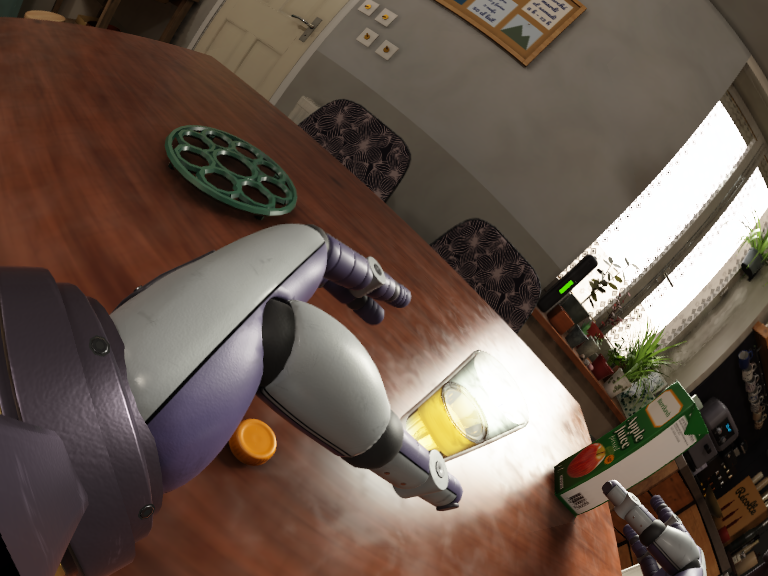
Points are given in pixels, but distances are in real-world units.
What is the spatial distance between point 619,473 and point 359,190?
67.9 centimetres

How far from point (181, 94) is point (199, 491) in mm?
572

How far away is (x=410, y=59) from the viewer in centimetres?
118.2

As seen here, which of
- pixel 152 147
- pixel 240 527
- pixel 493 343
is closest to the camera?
pixel 240 527

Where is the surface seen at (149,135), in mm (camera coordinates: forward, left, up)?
(288, 273, 177)

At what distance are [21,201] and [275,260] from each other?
0.237 meters

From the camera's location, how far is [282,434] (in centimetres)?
18.7

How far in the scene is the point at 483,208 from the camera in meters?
1.312

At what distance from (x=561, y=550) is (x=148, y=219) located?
0.551m

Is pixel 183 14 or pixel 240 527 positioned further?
pixel 183 14

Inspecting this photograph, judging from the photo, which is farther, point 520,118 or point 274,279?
point 520,118

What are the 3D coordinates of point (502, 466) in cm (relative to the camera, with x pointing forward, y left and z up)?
(32.0, -13.4, -20.2)

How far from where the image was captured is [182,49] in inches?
23.53

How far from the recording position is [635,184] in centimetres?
107.7

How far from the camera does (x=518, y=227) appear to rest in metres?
1.294

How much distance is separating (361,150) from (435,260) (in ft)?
1.910

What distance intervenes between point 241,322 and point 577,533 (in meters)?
0.508

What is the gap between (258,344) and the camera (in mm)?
72

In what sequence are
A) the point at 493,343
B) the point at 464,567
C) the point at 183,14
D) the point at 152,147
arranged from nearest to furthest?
the point at 464,567 → the point at 152,147 → the point at 493,343 → the point at 183,14

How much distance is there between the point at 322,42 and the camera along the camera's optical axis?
4.076ft

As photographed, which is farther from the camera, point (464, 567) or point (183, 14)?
point (183, 14)

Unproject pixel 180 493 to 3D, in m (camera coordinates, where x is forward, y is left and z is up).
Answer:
(0.118, 0.100, -0.101)

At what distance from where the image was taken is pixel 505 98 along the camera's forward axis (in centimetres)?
113.6
